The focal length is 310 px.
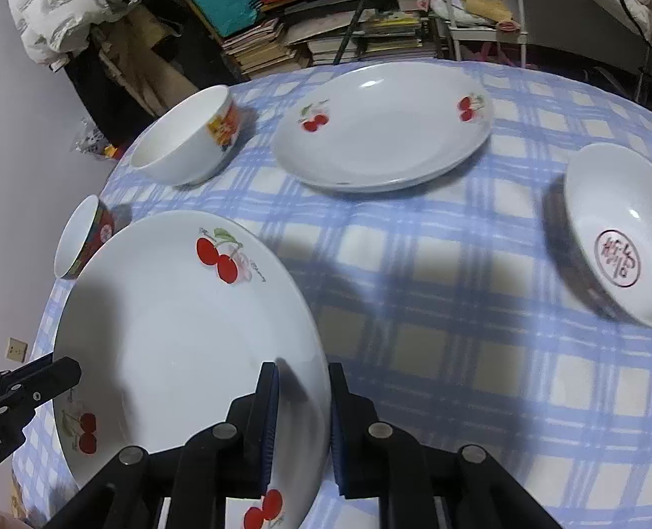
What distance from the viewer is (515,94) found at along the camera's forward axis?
23.8 centimetres

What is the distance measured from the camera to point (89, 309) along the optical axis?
0.467 feet

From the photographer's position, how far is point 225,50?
815 millimetres

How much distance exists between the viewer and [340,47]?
0.739m

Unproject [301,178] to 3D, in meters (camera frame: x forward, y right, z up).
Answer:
(0.236, -0.018, 0.068)

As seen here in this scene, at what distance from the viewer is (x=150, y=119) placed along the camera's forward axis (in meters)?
0.916

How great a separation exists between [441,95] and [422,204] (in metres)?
0.135

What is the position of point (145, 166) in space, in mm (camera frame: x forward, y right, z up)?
(256, -175, 102)

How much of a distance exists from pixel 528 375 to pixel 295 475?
0.144m

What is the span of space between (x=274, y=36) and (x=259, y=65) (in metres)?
0.136

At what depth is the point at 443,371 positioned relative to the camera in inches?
6.53

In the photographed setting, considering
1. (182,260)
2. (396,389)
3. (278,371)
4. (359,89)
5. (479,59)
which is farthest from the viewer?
(479,59)

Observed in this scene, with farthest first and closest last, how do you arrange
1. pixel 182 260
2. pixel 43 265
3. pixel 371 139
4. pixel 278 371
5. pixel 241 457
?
1. pixel 43 265
2. pixel 371 139
3. pixel 182 260
4. pixel 278 371
5. pixel 241 457

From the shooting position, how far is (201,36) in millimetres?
822

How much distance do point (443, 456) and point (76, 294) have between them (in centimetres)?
19.3

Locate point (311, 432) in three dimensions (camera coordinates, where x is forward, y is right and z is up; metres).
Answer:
(0.095, -0.004, -0.057)

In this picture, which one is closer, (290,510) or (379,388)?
(290,510)

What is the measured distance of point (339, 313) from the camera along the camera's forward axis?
20.2cm

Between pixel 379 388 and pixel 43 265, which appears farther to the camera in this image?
pixel 43 265

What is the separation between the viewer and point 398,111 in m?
0.272

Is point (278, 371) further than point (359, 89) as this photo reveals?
No

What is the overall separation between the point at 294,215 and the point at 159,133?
0.220 meters

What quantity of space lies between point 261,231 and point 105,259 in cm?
13.3
